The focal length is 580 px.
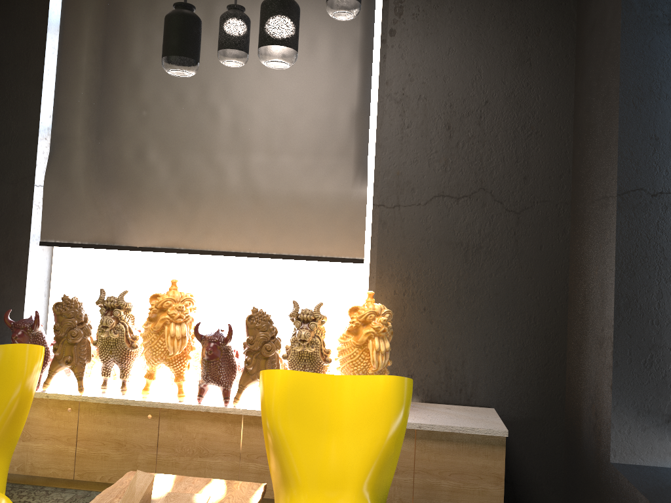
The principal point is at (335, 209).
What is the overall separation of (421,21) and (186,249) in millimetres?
2066

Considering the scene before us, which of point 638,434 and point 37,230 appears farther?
point 37,230

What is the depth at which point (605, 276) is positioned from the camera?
2779mm

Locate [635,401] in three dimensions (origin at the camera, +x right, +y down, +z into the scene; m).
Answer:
(1.35, 0.87, 2.62)

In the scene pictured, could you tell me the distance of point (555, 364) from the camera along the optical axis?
3313 mm

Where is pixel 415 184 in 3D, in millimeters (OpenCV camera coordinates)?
(478, -150, 3452)

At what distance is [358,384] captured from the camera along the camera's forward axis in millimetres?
2403

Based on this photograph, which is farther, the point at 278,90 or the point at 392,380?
the point at 278,90

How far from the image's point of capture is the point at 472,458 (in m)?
2.95

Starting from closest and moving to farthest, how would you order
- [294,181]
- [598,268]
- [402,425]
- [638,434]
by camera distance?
[402,425], [638,434], [598,268], [294,181]

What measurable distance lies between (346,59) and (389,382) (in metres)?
2.19

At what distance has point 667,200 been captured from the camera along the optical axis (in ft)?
8.72

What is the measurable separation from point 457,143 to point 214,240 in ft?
5.45

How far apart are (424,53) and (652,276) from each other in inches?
69.6

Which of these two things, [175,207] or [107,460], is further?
[175,207]

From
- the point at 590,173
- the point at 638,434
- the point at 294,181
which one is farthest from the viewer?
the point at 294,181

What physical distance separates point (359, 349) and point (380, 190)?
0.99 metres

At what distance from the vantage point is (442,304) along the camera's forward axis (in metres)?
3.39

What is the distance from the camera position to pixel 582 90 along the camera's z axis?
3.24 m

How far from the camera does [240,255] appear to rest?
3749mm

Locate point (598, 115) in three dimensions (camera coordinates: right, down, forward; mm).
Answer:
(1350, -482, 2974)

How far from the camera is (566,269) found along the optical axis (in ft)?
11.0

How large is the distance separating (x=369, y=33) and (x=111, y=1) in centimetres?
176
